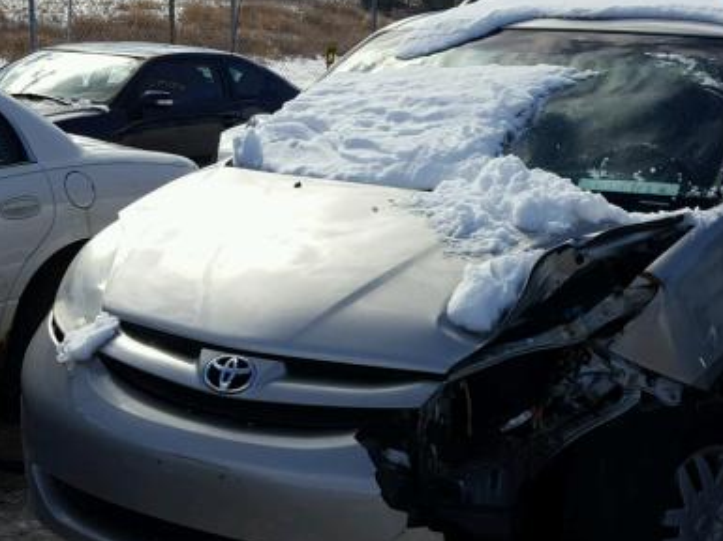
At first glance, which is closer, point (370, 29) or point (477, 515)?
point (477, 515)

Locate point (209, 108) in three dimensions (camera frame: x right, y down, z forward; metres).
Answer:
(-1.26, -1.35, 9.61)

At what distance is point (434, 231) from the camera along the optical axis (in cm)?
304

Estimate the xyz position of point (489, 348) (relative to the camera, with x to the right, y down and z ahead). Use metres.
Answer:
(0.28, 0.17, 2.53)

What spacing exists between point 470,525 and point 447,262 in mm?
709

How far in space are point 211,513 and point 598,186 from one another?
1525 millimetres

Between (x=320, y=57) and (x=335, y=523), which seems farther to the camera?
(x=320, y=57)

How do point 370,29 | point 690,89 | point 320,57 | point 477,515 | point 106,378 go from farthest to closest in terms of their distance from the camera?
point 320,57 → point 370,29 → point 690,89 → point 106,378 → point 477,515

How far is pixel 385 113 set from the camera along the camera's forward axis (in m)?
3.96

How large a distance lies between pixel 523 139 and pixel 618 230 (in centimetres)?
77

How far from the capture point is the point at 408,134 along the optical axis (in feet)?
12.4

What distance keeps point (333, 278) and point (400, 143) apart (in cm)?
104

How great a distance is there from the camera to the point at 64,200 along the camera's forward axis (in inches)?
183

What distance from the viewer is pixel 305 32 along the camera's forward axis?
86.1 feet

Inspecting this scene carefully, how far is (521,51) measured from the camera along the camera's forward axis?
410 cm

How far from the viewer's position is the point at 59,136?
482 cm

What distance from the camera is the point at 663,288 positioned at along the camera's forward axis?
2808 mm

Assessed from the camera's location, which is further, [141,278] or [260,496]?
[141,278]

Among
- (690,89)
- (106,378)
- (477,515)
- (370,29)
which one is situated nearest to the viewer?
(477,515)

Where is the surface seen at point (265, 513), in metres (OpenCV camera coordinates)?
(-0.21, 0.53, 2.50)

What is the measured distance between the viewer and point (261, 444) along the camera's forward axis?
2.53m

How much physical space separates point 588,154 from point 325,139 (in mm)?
928

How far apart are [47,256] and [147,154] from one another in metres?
0.85
